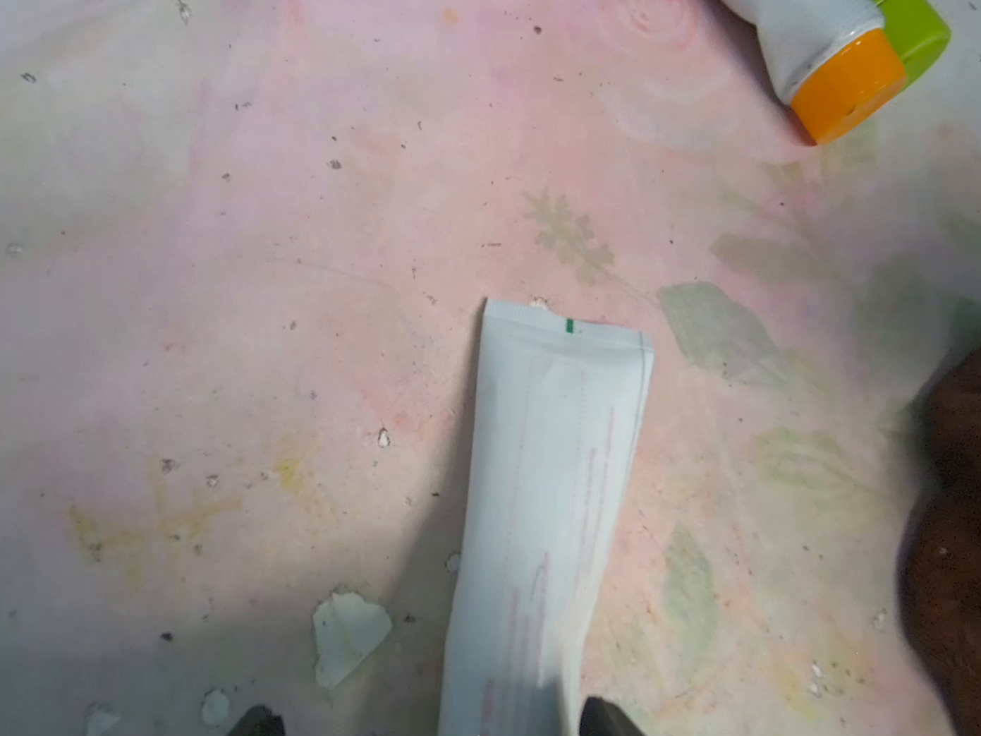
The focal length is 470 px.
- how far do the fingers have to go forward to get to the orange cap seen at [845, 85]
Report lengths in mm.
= 138
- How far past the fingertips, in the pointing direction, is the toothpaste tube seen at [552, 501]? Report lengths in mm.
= 36
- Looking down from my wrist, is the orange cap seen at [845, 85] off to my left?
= Nope
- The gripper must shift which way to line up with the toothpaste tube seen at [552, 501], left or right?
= right
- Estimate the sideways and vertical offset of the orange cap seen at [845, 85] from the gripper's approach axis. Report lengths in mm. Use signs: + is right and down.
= 145, -115
